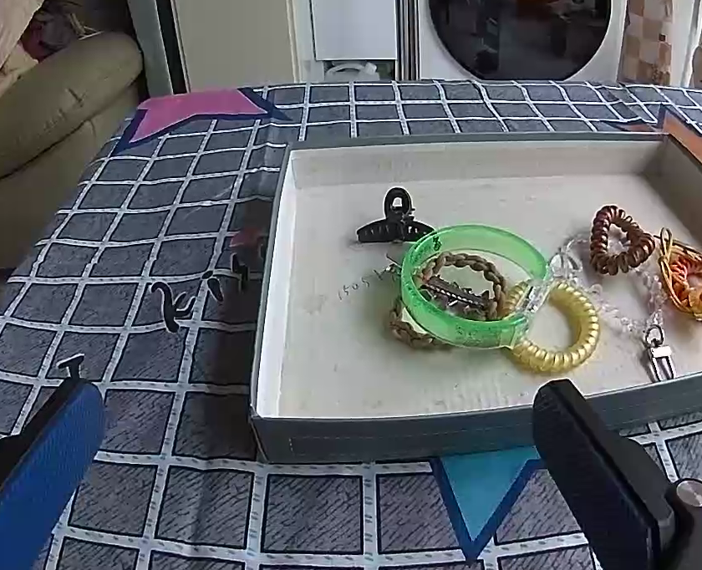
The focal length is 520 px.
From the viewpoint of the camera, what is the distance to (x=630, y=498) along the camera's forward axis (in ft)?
0.228

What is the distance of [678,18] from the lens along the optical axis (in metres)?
1.159

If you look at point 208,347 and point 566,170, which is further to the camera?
point 566,170

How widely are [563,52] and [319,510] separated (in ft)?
4.460

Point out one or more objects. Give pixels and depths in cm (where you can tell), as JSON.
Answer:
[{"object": "shallow grey tray", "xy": [480, 435], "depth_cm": 18.8}, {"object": "yellow coil band", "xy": [558, 332]}, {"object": "brown coil band", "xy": [621, 238]}, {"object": "green bangle", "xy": [475, 284]}]

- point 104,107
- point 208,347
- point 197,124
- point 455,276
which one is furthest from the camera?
point 104,107

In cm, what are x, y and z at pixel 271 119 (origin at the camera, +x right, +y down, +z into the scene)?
(-7.1, -14.7, 44.0)

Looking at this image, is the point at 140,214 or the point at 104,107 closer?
the point at 140,214

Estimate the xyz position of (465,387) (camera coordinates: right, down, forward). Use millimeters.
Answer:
(51, 46, 224)

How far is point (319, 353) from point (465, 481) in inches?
3.59

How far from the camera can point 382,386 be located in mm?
227

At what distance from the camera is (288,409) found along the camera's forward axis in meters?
0.220

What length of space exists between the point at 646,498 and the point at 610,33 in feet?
4.782

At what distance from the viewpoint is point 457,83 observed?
18.88 inches

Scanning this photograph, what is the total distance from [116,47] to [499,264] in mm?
1009

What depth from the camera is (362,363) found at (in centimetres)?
23.6

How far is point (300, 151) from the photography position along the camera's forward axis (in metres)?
0.333

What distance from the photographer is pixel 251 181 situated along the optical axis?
1.193ft
